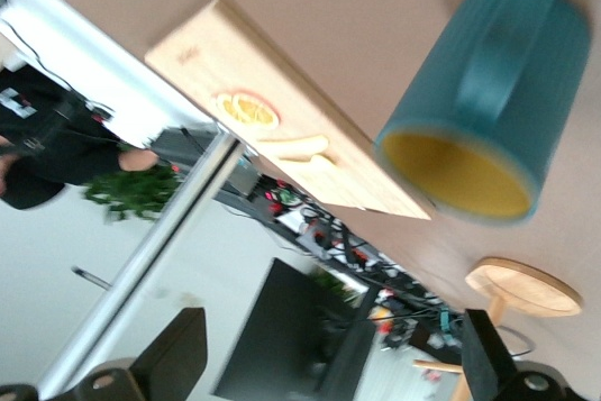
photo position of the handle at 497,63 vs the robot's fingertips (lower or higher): higher
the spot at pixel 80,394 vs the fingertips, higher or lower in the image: lower
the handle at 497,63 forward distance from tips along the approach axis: 20 mm
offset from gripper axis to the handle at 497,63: 65 mm right / 104 mm up
